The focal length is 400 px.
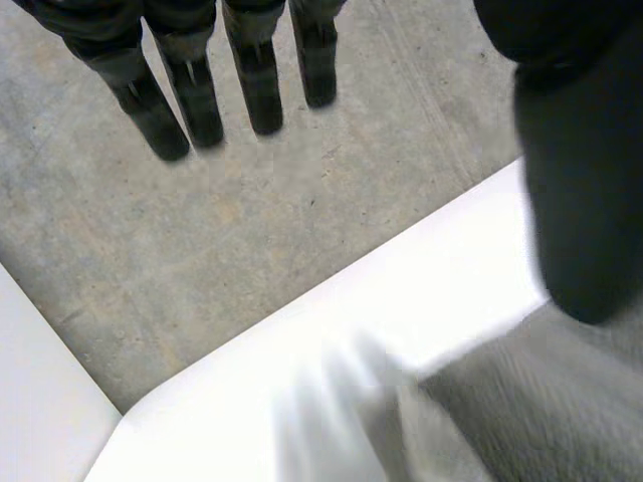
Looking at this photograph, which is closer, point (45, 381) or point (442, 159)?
point (45, 381)

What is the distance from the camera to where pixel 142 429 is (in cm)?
42.6

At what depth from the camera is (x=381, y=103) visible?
526 mm

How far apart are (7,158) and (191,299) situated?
26.9 cm

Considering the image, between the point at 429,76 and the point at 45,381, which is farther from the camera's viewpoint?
the point at 429,76

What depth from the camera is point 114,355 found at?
508 millimetres

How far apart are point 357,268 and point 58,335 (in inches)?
15.26

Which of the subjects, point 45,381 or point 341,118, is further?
point 341,118

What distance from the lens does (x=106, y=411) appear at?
0.478 m

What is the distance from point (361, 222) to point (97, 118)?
351mm

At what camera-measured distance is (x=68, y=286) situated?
488mm

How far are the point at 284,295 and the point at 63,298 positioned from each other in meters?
0.276

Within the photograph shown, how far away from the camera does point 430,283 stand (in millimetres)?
364

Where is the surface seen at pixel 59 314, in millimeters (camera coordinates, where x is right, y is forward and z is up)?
(-329, 490, -88)

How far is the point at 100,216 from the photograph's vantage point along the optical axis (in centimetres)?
48.4

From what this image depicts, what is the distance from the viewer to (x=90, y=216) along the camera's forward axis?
482 mm

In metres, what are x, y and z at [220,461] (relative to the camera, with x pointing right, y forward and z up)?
(-0.079, 0.304, -0.169)

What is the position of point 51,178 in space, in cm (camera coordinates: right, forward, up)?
(-32.5, 46.9, 7.9)

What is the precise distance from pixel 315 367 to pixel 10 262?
1.314 ft

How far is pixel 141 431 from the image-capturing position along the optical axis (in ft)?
1.385

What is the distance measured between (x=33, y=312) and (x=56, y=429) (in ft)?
0.465
